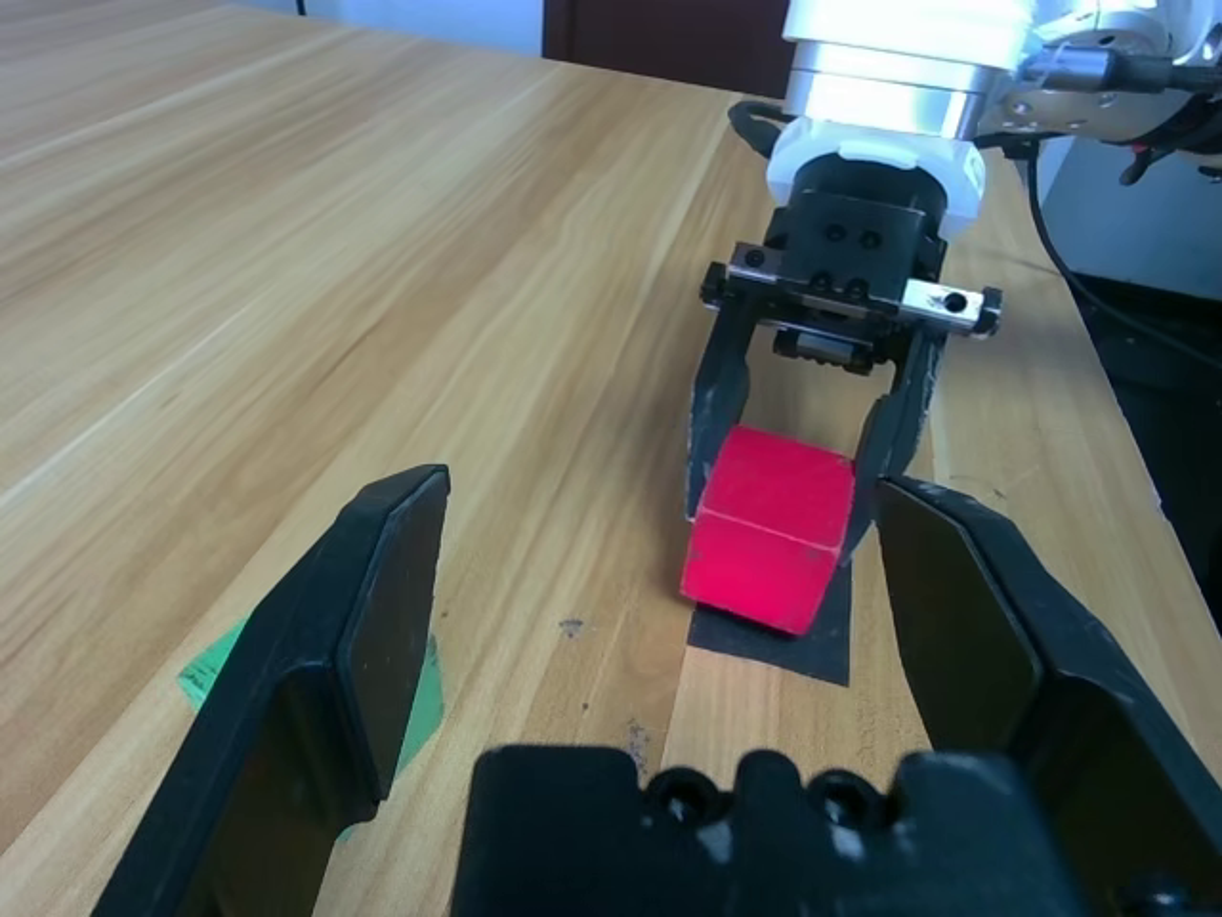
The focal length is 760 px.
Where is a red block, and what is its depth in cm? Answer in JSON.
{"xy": [770, 526], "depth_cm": 20.7}
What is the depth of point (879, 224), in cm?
22.6
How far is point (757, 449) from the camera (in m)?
0.229
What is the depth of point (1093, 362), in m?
0.374
